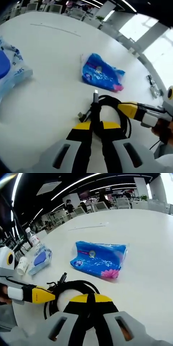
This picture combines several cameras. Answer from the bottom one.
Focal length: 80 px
The distance between the lens and the blue tissue pack at column 98, row 260 is 17.5 centimetres.
The z-distance from the camera to pixel column 132, row 271 is 13.0 centimetres.
Of pixel column 129, row 291 and pixel column 128, row 268, the more remote from the camera is pixel column 128, row 268.
Measured from the camera, pixel column 54, row 299 is 13.4 centimetres away.
Of pixel column 130, row 256 and pixel column 39, row 231, the more remote from the camera is pixel column 39, row 231.
